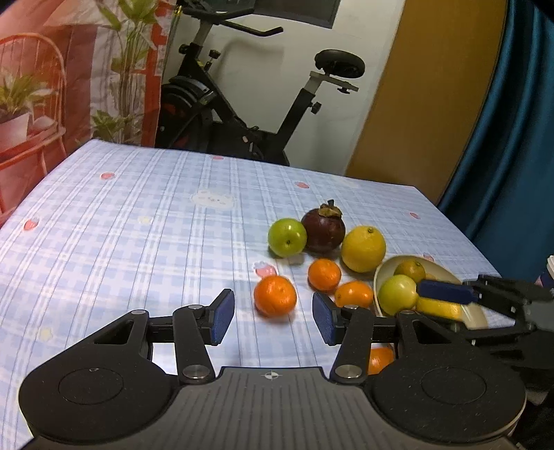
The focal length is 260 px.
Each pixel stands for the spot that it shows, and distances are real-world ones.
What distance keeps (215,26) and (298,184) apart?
113.2cm

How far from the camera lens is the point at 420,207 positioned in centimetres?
54.1

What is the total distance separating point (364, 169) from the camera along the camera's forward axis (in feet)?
2.246

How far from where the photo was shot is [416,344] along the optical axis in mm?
66

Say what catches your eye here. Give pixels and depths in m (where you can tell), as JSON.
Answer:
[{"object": "green apple", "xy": [397, 294], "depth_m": 0.235}, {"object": "exercise bike", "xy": [216, 99], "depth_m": 0.984}, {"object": "cream bowl", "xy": [474, 313], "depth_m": 0.255}, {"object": "table", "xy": [121, 225], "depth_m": 0.264}, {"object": "mangosteen", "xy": [323, 228], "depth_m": 0.289}, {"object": "blue curtain", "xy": [512, 138]}]

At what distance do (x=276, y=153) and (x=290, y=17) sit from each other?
0.706 meters

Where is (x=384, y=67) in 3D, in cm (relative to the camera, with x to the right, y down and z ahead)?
(27.7, -42.6, 52.2)

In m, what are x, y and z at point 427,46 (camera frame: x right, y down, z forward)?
(0.388, -0.481, 0.444)

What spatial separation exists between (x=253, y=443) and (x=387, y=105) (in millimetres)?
713

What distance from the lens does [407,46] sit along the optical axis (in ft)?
1.532

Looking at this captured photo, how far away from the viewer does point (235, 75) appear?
3.600ft

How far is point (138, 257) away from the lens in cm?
23.7

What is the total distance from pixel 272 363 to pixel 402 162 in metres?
0.647

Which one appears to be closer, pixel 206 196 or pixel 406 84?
pixel 206 196

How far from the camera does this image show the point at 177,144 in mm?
1122

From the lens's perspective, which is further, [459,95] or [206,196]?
[459,95]

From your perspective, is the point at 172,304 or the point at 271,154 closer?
the point at 172,304

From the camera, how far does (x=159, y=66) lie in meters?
0.812
